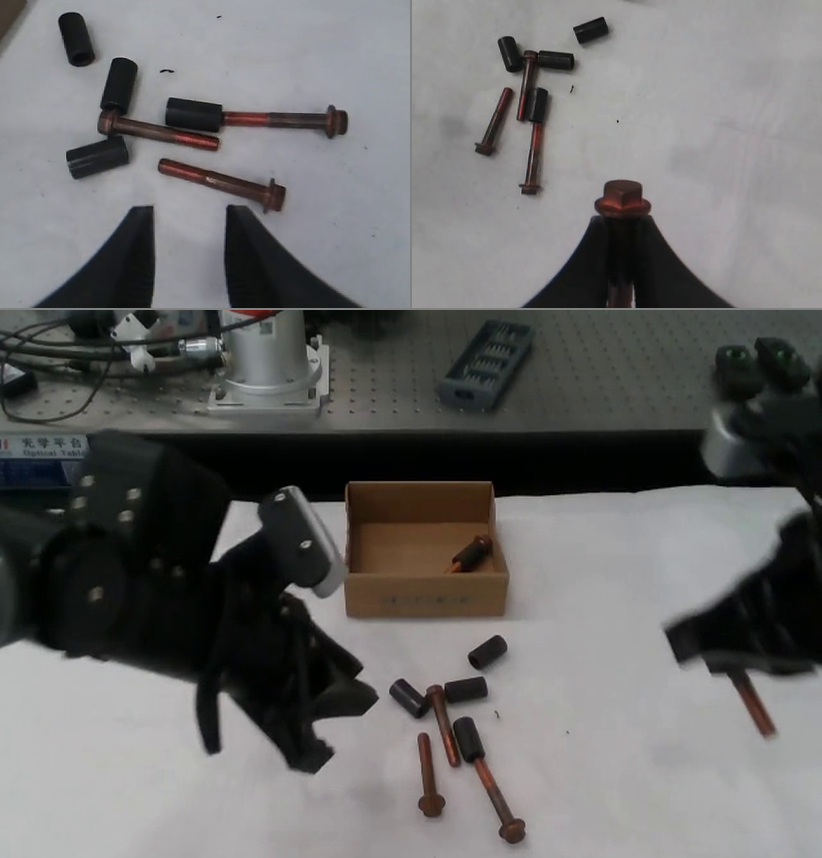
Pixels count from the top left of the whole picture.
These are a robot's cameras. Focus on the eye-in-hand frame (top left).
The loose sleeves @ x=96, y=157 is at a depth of 227 mm.
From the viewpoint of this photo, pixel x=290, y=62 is 272 mm away.
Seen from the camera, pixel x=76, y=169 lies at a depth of 224 mm.
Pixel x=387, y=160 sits 250 mm from the camera.
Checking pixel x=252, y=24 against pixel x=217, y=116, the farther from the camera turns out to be pixel x=252, y=24.
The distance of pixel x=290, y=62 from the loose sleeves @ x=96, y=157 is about 142 mm.
